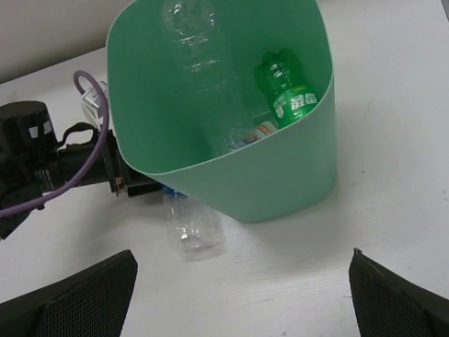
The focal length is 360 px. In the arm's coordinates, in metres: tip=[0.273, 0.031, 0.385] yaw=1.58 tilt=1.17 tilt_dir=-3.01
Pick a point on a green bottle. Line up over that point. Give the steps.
Green bottle: at (281, 80)
Where the gripper would land: (326, 299)
Error right in the picture ~ -0.031 m
Error up in the picture ~ 0.255 m
Picture right, in the arm's axes = (cos(yaw), sin(yaw)) = (cos(1.58), sin(1.58)) = (-0.009, 1.000)
Picture up, in the arm's axes = (-sin(yaw), cos(yaw)) = (-1.000, -0.009)
Move = error right * picture right + error up * picture up = -0.031 * (-0.009, 1.000) + 0.255 * (-1.000, -0.009) = (-0.255, -0.033) m
Goal = tip + move = (0.273, 0.031) + (-0.255, -0.033) = (0.018, -0.002) m
Length of the move = sqrt((-0.255)**2 + (-0.033)**2) = 0.257 m
Lined up already (within 0.02 m)? 0.257 >= 0.02, so no
